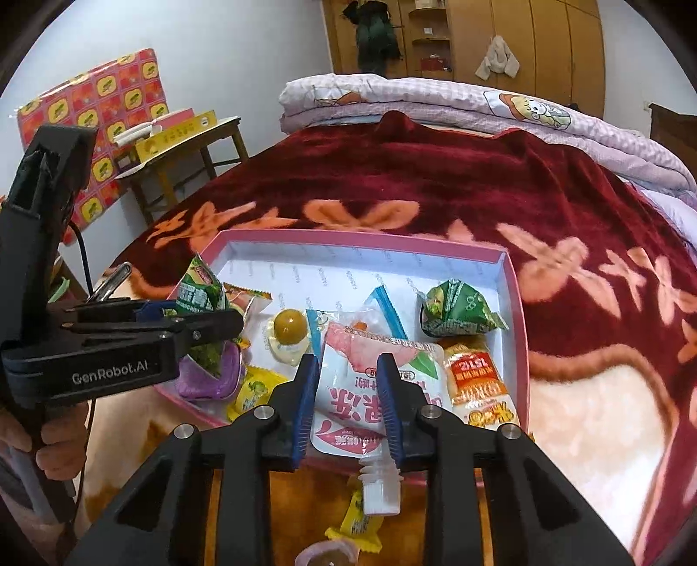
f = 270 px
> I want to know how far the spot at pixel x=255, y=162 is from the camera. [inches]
23.7 inches.
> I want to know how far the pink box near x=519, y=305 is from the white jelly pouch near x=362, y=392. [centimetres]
12.6 centimetres.
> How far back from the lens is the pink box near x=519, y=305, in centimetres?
15.7 centimetres.
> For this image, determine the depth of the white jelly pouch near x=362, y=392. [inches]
4.2 inches.
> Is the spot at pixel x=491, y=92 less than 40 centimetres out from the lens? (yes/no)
No.
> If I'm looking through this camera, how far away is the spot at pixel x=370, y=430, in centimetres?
10.0 centimetres.
